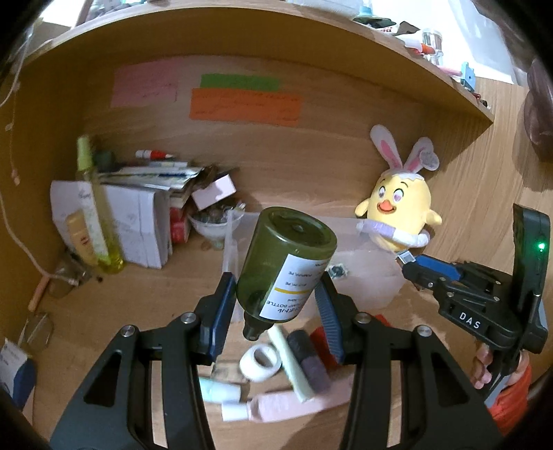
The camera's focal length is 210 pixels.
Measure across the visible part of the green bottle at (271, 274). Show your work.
Real size ≈ 3.5 cm
Endpoints: (243, 265), (313, 288)
Size in the image = √((313 - 243)² + (288 - 265)²) = 74 px
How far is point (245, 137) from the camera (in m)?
0.378
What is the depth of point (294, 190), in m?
0.454
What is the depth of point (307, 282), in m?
0.093
